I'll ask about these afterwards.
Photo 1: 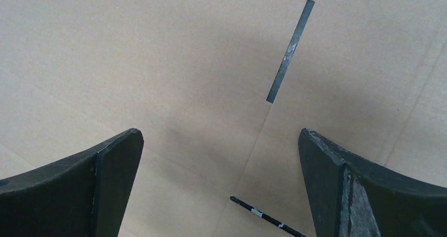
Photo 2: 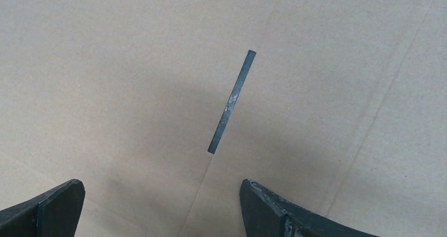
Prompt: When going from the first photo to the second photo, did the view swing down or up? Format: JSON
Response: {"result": "up"}

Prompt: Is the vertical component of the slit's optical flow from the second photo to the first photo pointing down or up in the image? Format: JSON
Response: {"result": "up"}

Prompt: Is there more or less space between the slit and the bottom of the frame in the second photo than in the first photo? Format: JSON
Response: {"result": "less"}

